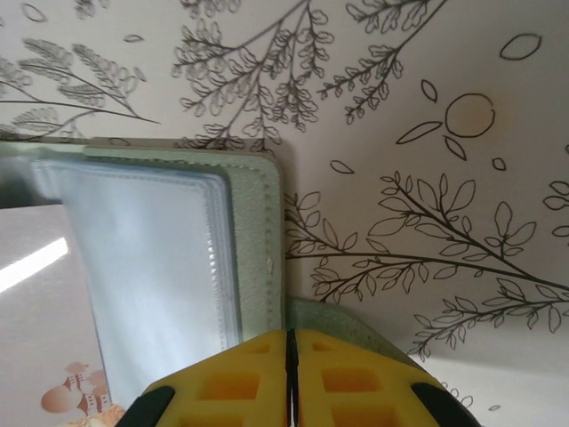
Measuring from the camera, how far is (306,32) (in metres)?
0.071

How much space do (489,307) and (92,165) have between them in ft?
0.366

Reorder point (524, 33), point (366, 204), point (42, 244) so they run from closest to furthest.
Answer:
point (524, 33) → point (366, 204) → point (42, 244)

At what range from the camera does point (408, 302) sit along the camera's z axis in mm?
89

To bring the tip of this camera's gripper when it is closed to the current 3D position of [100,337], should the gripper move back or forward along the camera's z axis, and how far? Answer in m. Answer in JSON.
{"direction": "forward", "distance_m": 0.033}

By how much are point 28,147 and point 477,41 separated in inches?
4.81

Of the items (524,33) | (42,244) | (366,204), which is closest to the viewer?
(524,33)

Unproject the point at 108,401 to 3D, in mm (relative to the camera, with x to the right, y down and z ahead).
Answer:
(-72, 76, 138)

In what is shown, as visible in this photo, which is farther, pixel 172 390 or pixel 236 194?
pixel 236 194

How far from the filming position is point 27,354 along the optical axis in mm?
115

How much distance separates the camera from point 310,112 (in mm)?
77

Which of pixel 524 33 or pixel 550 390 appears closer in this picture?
pixel 524 33

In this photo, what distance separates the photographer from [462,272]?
8.2cm

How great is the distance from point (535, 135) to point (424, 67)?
25 mm

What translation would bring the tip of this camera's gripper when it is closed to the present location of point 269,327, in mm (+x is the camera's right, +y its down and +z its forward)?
(-6, -3, 5)

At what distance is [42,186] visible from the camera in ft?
0.353

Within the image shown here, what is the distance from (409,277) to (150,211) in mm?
72

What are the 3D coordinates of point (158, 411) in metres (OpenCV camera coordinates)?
(-0.021, 0.033, 0.058)

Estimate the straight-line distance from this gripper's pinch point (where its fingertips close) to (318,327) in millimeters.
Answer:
10

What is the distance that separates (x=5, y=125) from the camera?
4.11 inches

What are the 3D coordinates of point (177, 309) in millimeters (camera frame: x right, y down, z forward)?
(-34, 30, 108)

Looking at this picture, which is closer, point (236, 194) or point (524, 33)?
point (524, 33)

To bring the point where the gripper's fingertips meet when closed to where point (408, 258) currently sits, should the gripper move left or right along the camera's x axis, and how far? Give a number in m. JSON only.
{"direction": "right", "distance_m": 0.028}

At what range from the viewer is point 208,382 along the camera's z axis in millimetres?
68

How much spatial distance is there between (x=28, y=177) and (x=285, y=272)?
0.086m

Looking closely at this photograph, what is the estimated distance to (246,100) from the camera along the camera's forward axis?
3.17 inches
